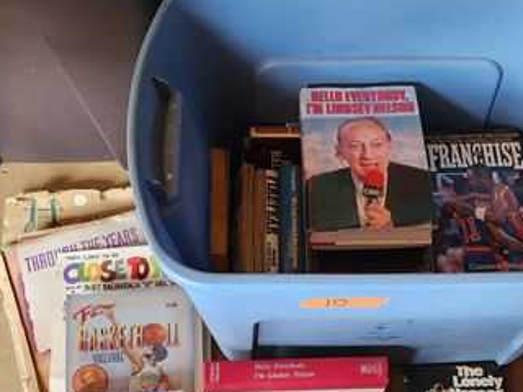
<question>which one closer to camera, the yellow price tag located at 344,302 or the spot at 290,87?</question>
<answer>The yellow price tag located at 344,302</answer>
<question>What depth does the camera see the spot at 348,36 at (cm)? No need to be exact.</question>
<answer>About 133 centimeters</answer>
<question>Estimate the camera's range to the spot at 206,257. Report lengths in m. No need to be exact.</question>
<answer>About 1.31 meters</answer>
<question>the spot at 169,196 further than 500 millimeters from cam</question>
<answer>Yes</answer>
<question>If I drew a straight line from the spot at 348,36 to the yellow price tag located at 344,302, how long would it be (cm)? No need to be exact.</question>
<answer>About 35 centimeters</answer>
